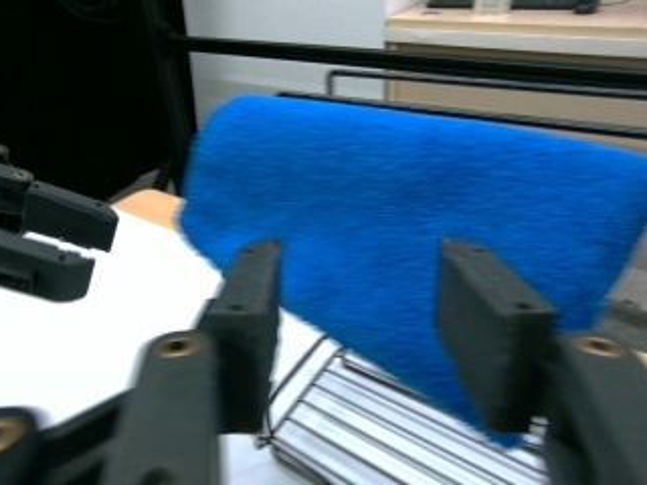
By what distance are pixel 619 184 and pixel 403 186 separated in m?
0.060

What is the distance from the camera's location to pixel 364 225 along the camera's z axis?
154 millimetres

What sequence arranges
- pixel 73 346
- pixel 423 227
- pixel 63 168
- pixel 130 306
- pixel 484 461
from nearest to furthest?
pixel 423 227
pixel 484 461
pixel 73 346
pixel 130 306
pixel 63 168

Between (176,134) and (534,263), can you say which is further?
(176,134)

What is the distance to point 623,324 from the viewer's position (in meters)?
1.249

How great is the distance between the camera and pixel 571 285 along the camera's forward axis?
0.394ft

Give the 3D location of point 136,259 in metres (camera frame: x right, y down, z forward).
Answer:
(-0.243, 0.022, 0.566)

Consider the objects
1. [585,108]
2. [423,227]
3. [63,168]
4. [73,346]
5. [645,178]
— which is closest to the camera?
[645,178]

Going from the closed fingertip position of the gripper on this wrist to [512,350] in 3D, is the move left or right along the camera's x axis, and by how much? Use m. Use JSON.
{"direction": "right", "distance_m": 0.023}

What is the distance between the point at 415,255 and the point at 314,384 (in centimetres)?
28.1

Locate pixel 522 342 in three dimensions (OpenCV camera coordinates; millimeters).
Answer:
(33, 16, 72)

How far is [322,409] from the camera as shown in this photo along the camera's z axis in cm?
37.4

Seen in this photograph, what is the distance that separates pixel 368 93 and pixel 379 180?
1.420m

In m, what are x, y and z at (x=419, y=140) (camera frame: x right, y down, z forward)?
(0.031, -0.033, 0.144)

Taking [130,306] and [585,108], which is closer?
[130,306]

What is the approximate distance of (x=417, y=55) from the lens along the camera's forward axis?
1.023m

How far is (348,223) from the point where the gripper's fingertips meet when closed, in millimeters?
47

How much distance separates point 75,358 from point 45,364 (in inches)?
1.12

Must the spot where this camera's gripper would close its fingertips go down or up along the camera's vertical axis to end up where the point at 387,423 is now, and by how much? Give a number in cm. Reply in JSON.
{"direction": "down", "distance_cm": 14.0}

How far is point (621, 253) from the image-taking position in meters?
0.120

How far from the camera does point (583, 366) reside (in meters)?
0.063

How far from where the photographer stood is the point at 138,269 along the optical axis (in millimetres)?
547

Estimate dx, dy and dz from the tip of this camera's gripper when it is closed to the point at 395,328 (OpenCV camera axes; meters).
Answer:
(0.016, 0.020, 0.034)

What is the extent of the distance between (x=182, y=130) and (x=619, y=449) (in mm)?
1731

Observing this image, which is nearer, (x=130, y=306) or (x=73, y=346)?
(x=73, y=346)

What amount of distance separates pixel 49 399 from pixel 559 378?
1.474 ft

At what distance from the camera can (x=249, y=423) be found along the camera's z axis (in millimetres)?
76
